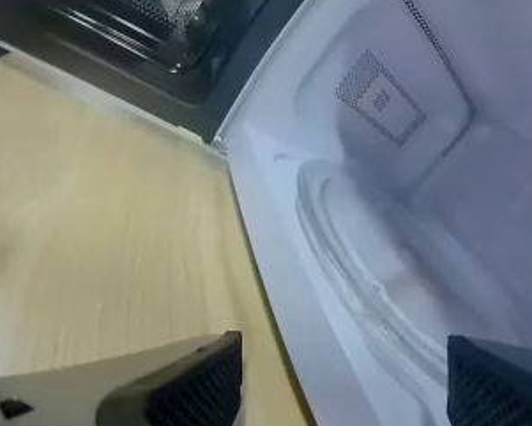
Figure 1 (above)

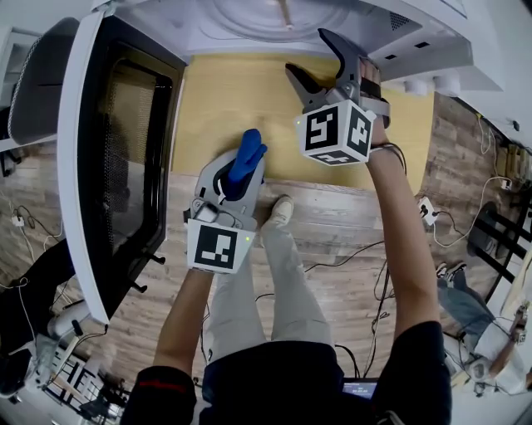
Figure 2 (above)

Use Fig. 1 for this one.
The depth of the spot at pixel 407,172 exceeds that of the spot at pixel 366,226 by 0.152 meters.
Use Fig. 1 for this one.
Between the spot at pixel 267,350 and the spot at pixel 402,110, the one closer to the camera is the spot at pixel 267,350.
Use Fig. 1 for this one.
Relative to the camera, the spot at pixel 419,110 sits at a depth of 0.283 meters.
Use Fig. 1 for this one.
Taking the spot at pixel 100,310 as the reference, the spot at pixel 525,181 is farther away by 0.117 meters.
